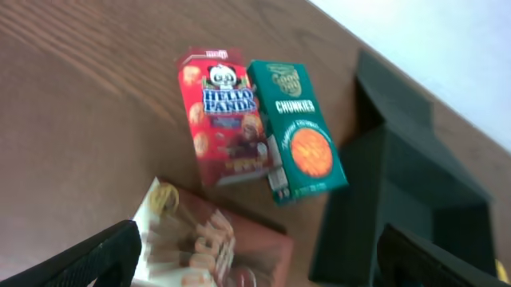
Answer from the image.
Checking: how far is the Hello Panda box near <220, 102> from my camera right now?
Roughly 25.8 cm.

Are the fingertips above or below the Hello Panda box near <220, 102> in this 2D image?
Below.

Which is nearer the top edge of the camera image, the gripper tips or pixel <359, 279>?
The gripper tips.

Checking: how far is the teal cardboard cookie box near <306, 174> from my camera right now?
Roughly 27.3 cm.

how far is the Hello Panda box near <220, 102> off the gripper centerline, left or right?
3.6 cm to the left.

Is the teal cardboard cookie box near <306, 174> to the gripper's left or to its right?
Right.

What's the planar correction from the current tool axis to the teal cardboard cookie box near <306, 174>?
5.2 cm to the right and 7.7 cm down.

